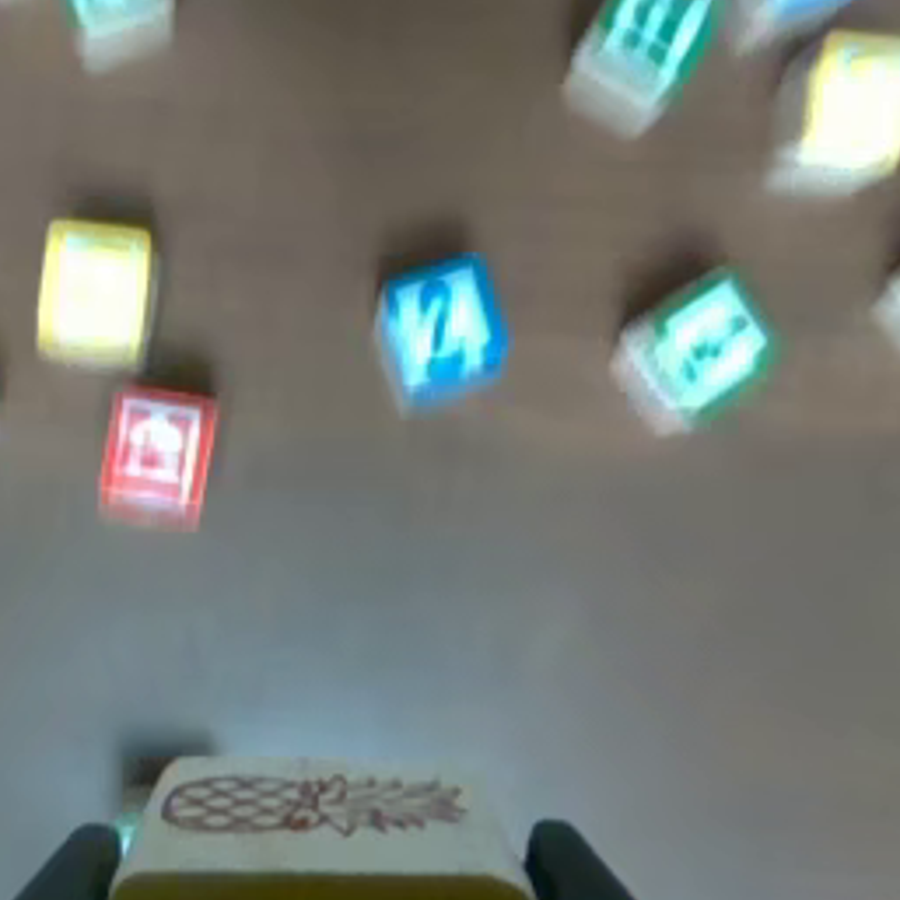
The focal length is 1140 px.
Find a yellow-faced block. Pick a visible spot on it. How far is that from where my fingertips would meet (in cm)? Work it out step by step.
Where the fingertips would meet: pixel (287, 894), depth ≈ 9.5 cm
Yellow-faced block: pixel (92, 320), depth ≈ 32.0 cm
Ahead = object depth - fingertip depth = 32.0 - 9.5 = 22.5 cm
Right of the fingertips ≈ -5.7 cm
Down from the fingertips ≈ -8.2 cm
Straight-line distance = sqrt(ahead^2 + right^2 + down^2) = sqrt(22.5^2 + (-5.7)^2 + (-8.2)^2) = 24.6 cm
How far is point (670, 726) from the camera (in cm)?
35.8
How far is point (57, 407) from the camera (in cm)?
35.2
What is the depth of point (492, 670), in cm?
35.6
